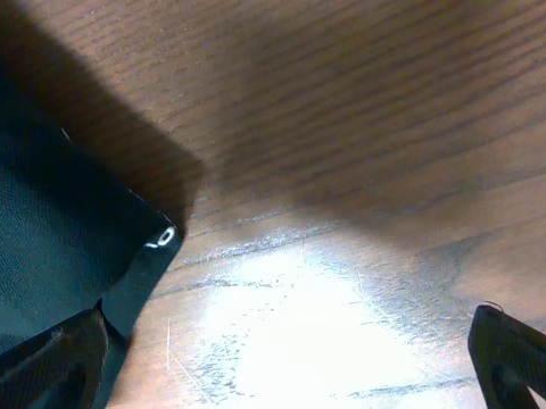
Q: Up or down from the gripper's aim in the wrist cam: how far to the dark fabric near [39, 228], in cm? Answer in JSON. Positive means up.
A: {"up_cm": 1}
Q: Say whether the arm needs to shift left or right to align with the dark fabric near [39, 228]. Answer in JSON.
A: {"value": "left"}
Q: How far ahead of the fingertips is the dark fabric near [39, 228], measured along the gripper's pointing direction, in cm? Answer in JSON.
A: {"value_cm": 4}
